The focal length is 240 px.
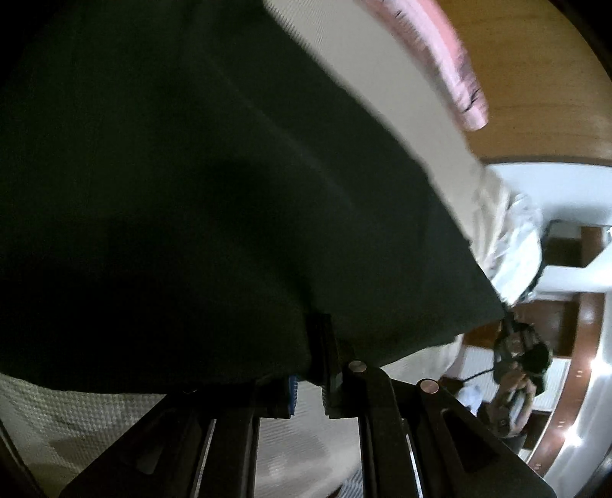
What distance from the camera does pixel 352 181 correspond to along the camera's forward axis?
0.492ft

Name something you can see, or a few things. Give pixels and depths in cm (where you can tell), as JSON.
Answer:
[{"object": "cream bed cover", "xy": [402, 107], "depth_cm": 22.3}, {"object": "dark pants", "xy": [183, 184], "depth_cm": 8.1}, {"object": "pink folded cloth", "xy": [451, 64]}]

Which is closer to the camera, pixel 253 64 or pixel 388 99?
pixel 253 64

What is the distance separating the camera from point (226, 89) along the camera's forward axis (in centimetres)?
8.5

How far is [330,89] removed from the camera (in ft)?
0.437

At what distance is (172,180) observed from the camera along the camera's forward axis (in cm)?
7.8

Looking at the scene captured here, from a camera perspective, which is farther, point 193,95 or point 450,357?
point 450,357

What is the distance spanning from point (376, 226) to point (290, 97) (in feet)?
0.349

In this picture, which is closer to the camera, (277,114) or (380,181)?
(277,114)

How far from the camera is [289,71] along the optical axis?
0.112 m

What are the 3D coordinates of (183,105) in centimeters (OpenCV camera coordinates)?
(-5.2, -6.5, 7.4)

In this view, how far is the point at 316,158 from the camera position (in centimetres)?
12.9

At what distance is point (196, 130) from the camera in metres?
0.081

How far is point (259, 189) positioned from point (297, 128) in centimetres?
4.8

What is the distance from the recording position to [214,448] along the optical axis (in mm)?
39

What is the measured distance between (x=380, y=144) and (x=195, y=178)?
0.148 metres

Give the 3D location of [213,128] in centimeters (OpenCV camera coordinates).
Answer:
(-4.0, -5.7, 8.5)
